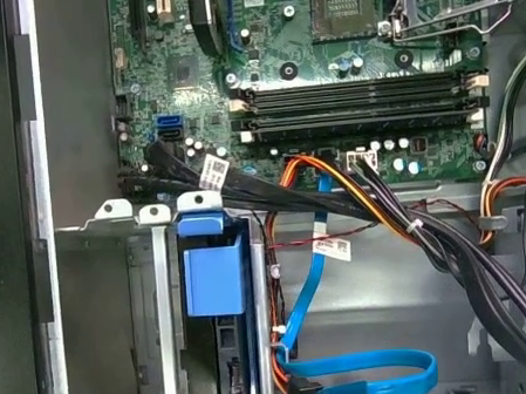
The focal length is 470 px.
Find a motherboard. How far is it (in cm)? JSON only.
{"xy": [248, 68], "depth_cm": 31.4}
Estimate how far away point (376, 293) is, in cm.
33.0
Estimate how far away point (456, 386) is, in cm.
32.5
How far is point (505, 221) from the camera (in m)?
0.269
